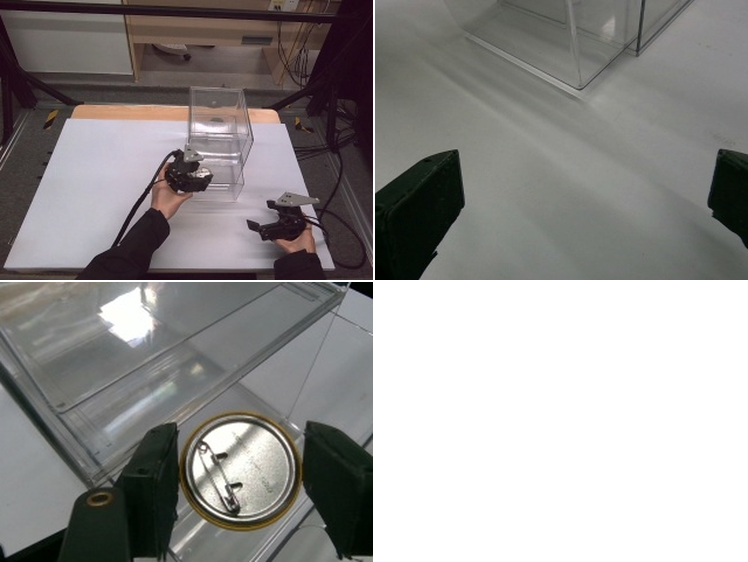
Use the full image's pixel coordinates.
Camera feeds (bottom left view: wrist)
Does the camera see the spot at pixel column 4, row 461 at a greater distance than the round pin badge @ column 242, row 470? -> Yes
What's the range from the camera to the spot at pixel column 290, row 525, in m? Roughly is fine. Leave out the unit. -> 0.19
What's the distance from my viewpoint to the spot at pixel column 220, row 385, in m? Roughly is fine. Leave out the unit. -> 0.10
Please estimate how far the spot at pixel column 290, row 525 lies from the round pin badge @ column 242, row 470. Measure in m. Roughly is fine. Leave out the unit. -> 0.13
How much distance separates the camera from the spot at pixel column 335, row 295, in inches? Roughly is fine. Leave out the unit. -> 6
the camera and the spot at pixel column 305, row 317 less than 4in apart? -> No
